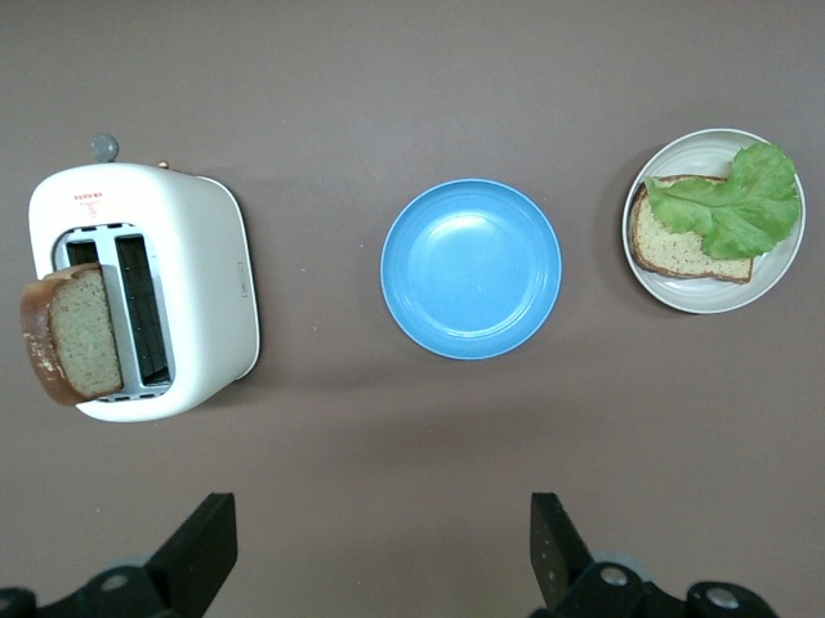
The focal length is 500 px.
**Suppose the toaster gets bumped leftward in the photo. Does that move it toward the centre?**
no

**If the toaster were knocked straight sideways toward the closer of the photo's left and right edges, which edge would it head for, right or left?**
left

